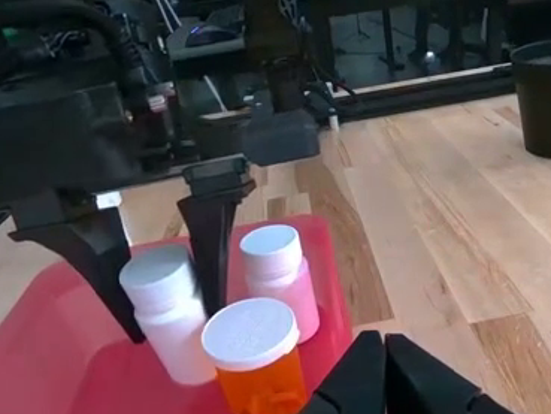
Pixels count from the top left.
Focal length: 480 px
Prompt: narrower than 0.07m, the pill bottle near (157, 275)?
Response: yep

